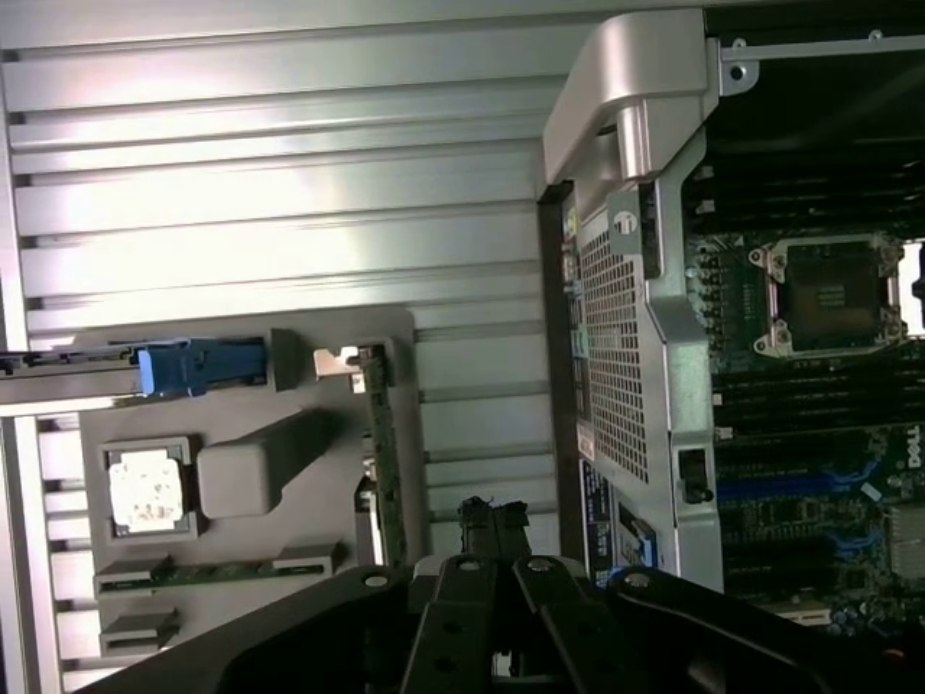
In reality, the CPU socket at 833,288 is 8 cm wide.
The motherboard has a depth from the camera of 35 cm.
Measured point to point, the motherboard at 804,271 and the CPU socket at 833,288 are 2 cm apart.
The range from the camera to the CPU socket at 833,288 is 35 cm.
